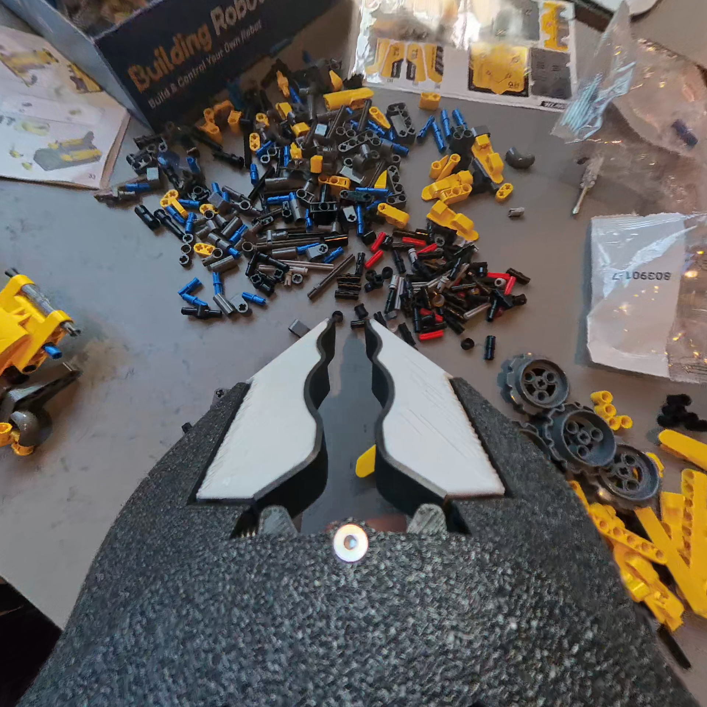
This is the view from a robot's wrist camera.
From where the picture was taken, the point at <44, 606> is about 15.9cm away.
The camera's distance to the point at <256, 388> comes out to 9.3cm.
The point at <429, 184> sits 22.2cm from the camera.
The point at <345, 5> is farther from the camera than the point at <459, 545> by 21.0cm.
Looking through the camera, the point at <496, 50> is about 25.6cm away.
The range from the camera to the point at <681, 187> is 21.0cm.
The real-world distance between the point at <44, 606> and the point at <345, 5> is approximately 48.1cm.
